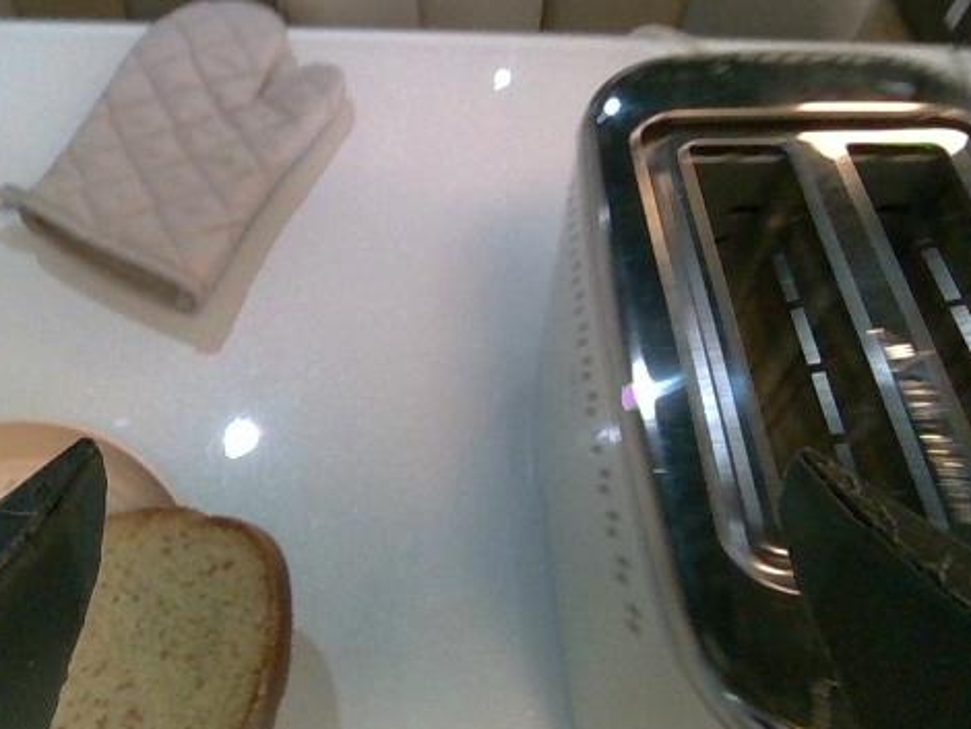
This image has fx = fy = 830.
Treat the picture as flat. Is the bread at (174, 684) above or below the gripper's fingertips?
In the picture, the bread at (174, 684) is below the gripper's fingertips.
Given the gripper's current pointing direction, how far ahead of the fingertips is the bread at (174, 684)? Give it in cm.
It's 11.3 centimetres.
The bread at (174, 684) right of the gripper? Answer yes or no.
No.
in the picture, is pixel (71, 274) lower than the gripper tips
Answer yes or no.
No.
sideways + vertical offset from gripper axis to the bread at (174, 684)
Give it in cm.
Move the gripper 8.2 centimetres left and 20.9 centimetres down.
